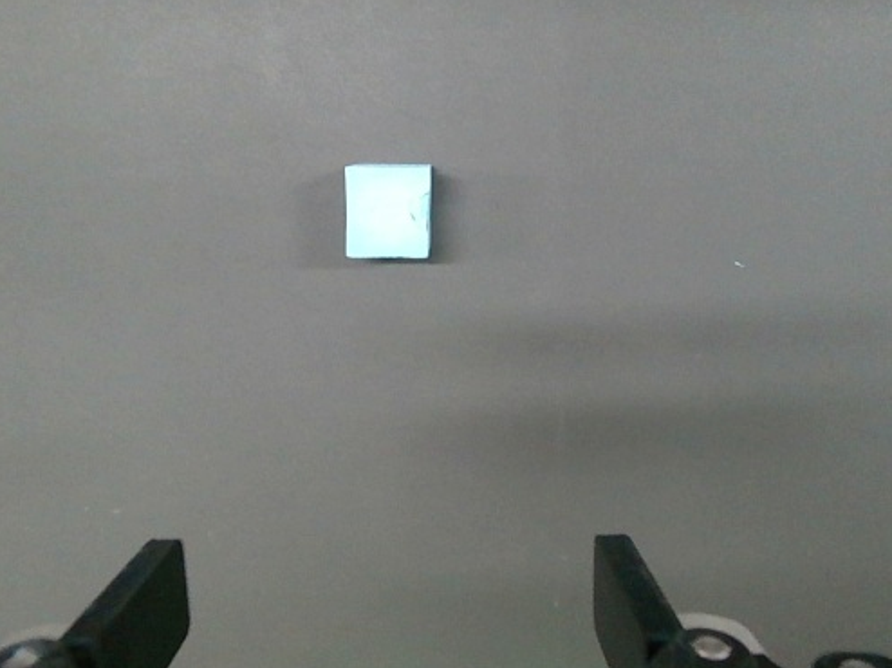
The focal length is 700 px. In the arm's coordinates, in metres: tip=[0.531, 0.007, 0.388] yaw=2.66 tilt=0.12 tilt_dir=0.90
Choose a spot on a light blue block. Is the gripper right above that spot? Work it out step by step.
Light blue block: pixel (389, 194)
Spot straight below the gripper: (434, 297)
Offset right in the picture ≈ -0.028 m
Offset up in the picture ≈ 0.082 m
Picture right, in the arm's axes = (cos(yaw), sin(yaw)) = (cos(2.66), sin(2.66)) = (-0.886, 0.463)
Picture up, in the arm's axes = (-sin(yaw), cos(yaw)) = (-0.463, -0.886)
Move = offset right * picture right + offset up * picture up = -0.028 * (-0.886, 0.463) + 0.082 * (-0.463, -0.886) = (-0.013, -0.086) m
Target = tip + move = (0.531, 0.007) + (-0.013, -0.086) = (0.518, -0.079) m
Distance to move = sqrt((-0.013)^2 + (-0.086)^2) = 0.087 m
Lined up (within 0.02 m)? 0.087 >= 0.02, so no
